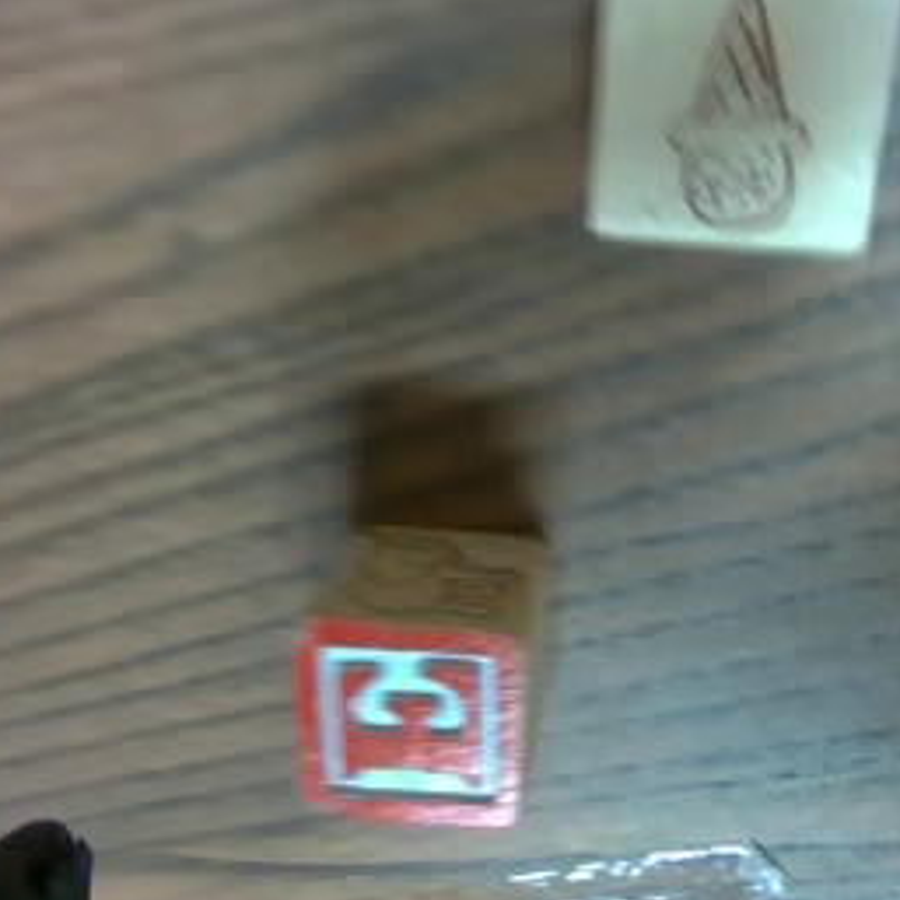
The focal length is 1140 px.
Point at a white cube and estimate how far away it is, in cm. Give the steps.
Pixel: (747, 61)
Edge pixels: (597, 91), (887, 112)
Size in the image = √((887 − 597)² + (112 − 91)²) = 291 px
Real size ≈ 3.0 cm
Depth = focal length × real size / size in the image = 1140 × 3.0 / 291 = 11.8 cm
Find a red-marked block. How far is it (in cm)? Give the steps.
Pixel: (418, 639)
Edge pixels: (400, 822), (429, 533)
Size in the image = √((429 − 400)² + (822 − 533)²) = 290 px
Real size ≈ 4.0 cm
Depth = focal length × real size / size in the image = 1140 × 4.0 / 290 = 15.7 cm
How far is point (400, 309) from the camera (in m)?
0.160
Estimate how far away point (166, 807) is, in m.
0.195
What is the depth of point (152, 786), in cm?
19.3
